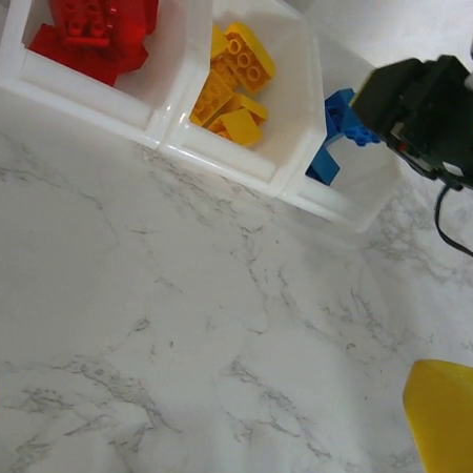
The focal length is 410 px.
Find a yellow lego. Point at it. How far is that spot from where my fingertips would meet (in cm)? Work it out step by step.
Where the fingertips would meet: at (198, 378), depth ≈ 9.5 cm
Yellow lego: at (248, 58), depth ≈ 39.8 cm
Forward = object depth − fingertip depth = 39.8 − 9.5 = 30.3 cm
Right of the fingertips ≈ 5.2 cm
Down from the fingertips ≈ -21.6 cm
Straight-line distance = √(forward² + right² + down²) = √(30.3² + 5.2² + (-21.6)²) = 37.6 cm
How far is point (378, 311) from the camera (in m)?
0.448
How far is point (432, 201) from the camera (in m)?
0.603
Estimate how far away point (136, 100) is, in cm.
29.6
